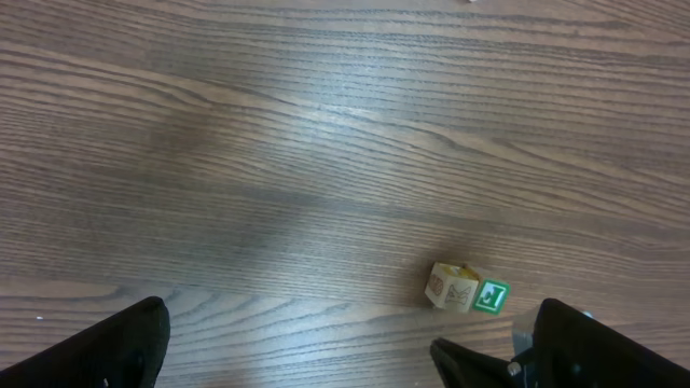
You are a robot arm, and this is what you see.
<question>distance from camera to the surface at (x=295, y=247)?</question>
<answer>Close to 28.7 centimetres.</answer>
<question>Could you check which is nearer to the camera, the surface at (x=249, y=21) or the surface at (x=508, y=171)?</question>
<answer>The surface at (x=249, y=21) is closest.</answer>
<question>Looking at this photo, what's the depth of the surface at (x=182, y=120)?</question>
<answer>Roughly 24.9 centimetres from the viewpoint.</answer>
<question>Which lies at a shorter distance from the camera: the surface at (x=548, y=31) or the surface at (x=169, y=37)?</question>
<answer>The surface at (x=169, y=37) is the nearer one.</answer>
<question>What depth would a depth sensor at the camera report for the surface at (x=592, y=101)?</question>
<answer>About 31.2 centimetres from the camera.</answer>
